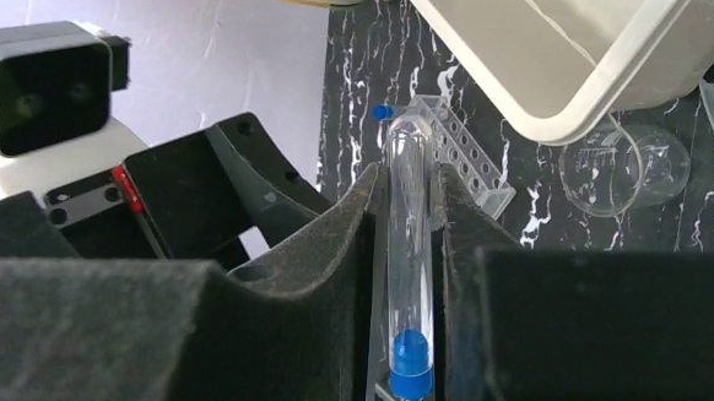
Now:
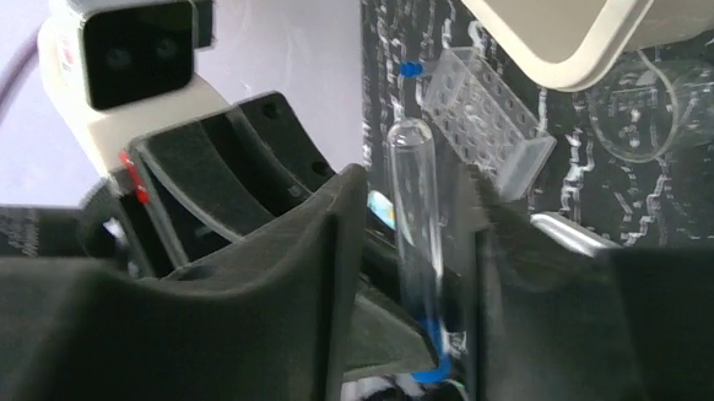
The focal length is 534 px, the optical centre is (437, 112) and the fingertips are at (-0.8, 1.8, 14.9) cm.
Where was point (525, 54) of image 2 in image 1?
[512, 106]
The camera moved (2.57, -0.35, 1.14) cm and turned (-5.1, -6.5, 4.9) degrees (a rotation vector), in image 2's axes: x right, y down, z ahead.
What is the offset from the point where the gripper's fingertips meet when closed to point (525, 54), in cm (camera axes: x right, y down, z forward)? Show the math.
In image 1: (512, 106)
Lens distortion: small
Without the rotation = (512, 106) rotated by (5.1, 6.5, -4.9) degrees = (573, 48)
Disparity in x = 573 - 525 = 48 px
Pixels from centre = 573 - 437 = 136 px
Depth = (focal length × move right - pixels from centre × move ahead) / disparity = (534 × 2.57 - 136 × 1.14) / 48 = (1372.38 - 155.04) / 48 = 1217.34 / 48 = 25.4 cm
Right of the camera = (x - centre x) × depth / focal length = (525 - 437) × 25.4 / 534 = 4.2 cm
Down from the camera = (y - centre y) × depth / focal length = (54 - 112) × 25.4 / 534 = -2.8 cm
From the fingertips = (right, down, depth) - fingertips = (4.2, -2.8, 25.4) - (-0.8, 1.8, 14.9) = (5.0, -4.6, 10.5) cm
Between the fingers? no
